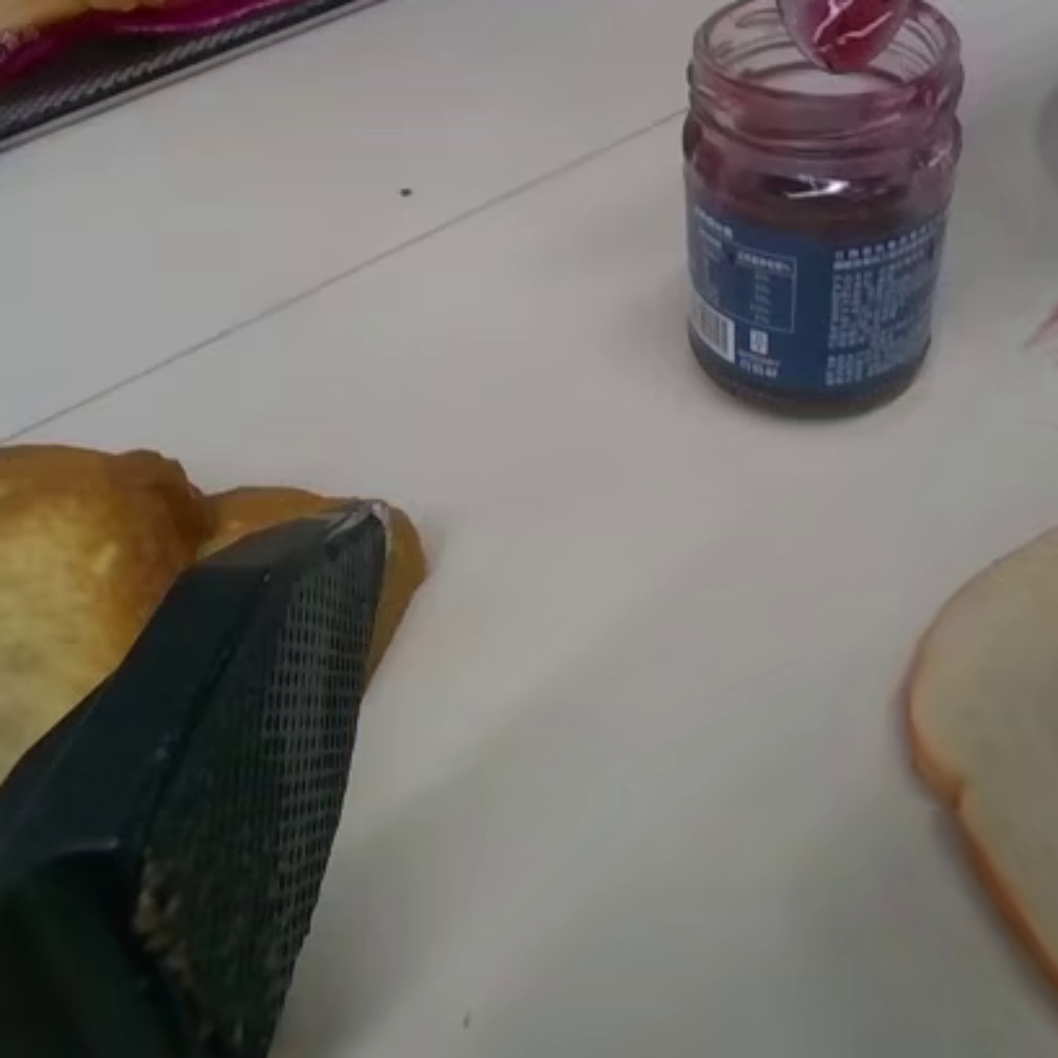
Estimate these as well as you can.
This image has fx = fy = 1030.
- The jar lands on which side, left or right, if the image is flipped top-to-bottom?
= right
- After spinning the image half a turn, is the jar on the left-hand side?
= yes
